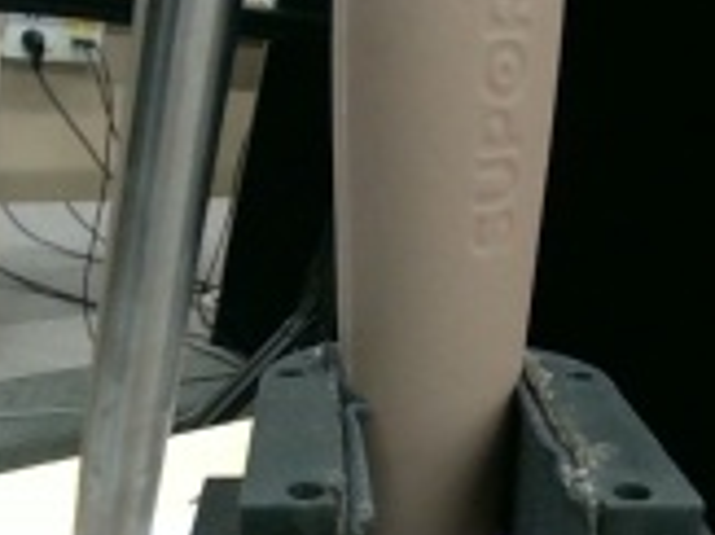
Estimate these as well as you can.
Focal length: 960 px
Operator: Next, the distance between pixel x=46, y=383 and pixel x=230, y=260.
A) 0.49 m
B) 0.22 m
C) 0.74 m
D) 0.33 m
Robot: A) 0.49 m
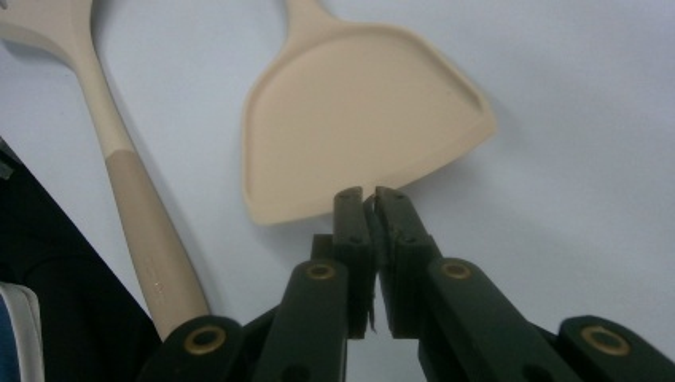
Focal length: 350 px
Operator: Next, the distance between pixel x=537, y=53 and pixel x=645, y=209.
A) 0.05 m
B) 0.08 m
C) 0.03 m
Robot: B) 0.08 m
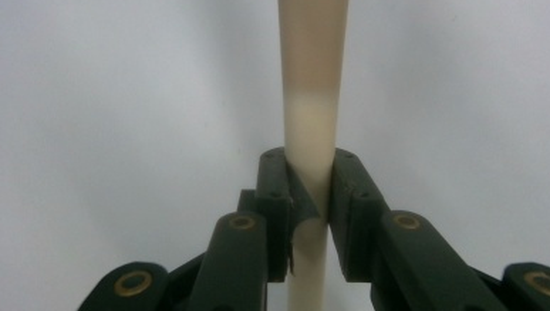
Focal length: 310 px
Operator: Next, the distance between pixel x=466, y=114 and pixel x=449, y=260.
A) 0.68 m
B) 0.22 m
C) 0.38 m
D) 0.12 m
Robot: D) 0.12 m
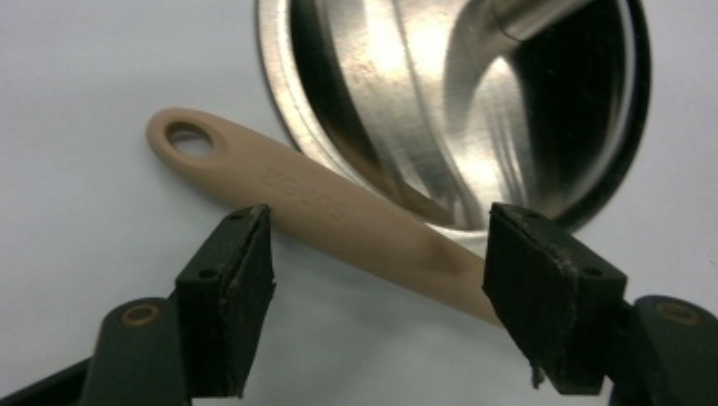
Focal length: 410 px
Operator: Next, the distance between pixel x=551, y=88 and pixel x=423, y=300.
A) 0.18 m
B) 0.39 m
C) 0.09 m
Robot: C) 0.09 m
